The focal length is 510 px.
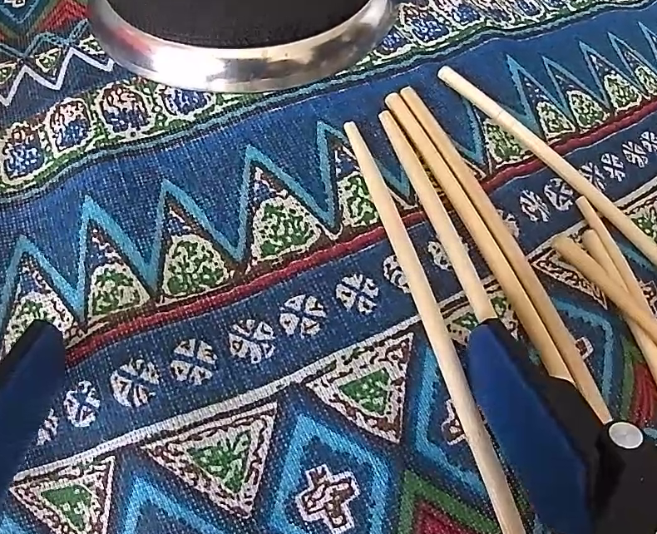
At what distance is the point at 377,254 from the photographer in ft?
0.437

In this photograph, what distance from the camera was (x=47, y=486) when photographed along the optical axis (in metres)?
0.099

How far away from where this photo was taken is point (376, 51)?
16.3cm

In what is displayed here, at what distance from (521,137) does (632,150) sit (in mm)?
49

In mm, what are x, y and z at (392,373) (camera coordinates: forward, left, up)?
(121, -16, -26)

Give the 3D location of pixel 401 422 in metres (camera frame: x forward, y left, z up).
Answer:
(0.117, -0.018, -0.037)

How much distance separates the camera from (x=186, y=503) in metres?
0.103

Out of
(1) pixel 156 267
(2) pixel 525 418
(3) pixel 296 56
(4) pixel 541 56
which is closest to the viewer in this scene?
(2) pixel 525 418

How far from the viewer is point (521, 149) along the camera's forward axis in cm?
15.2

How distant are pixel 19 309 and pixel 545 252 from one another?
143 millimetres

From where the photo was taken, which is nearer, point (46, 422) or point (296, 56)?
point (46, 422)

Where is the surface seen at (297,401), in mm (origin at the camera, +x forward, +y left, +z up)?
(116, 7, -31)

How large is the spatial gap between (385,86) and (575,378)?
0.346 feet

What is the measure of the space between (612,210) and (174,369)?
0.446 feet

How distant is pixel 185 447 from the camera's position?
108mm

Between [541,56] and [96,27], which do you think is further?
[541,56]

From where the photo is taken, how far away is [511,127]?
15.4 centimetres

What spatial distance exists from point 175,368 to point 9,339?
4.4 cm

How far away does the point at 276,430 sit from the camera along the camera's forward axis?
0.373 ft

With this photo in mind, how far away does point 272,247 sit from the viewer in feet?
0.428

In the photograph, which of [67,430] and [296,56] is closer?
[67,430]

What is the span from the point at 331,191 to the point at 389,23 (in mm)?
75

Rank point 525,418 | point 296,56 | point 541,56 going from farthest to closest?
1. point 541,56
2. point 296,56
3. point 525,418
